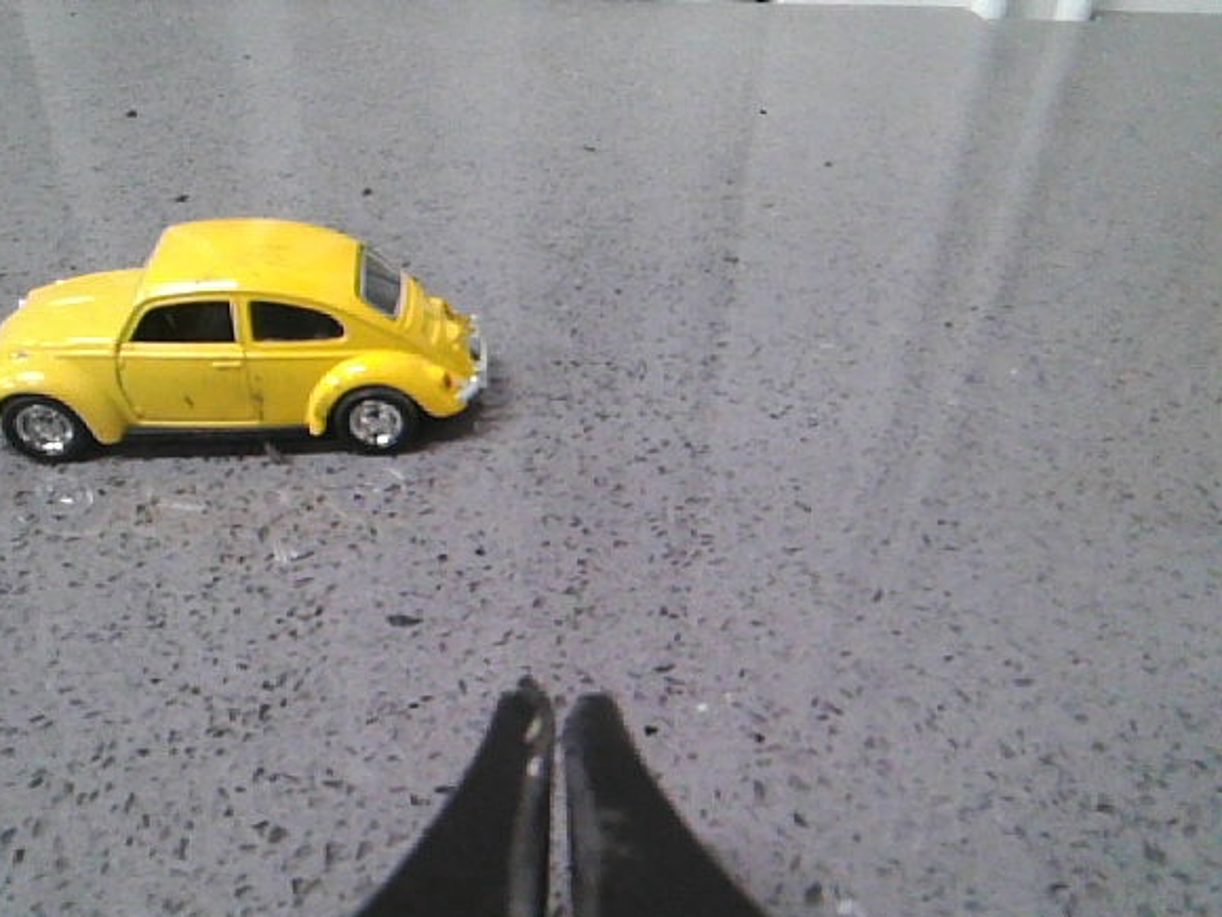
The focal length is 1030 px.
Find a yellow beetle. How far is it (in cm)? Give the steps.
Position in the image: (258, 321)
Edges: (224, 219), (231, 428)
Size in pixels = sqrt((231 - 224)^2 + (428 - 219)^2) = 209 px
Real size: about 4.7 cm
Distance from the camera = focal length * real size / size in pixels = 1030 * 4.7 / 209 = 23.2 cm
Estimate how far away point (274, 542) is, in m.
0.206
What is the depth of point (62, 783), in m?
0.159
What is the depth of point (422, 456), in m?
0.231
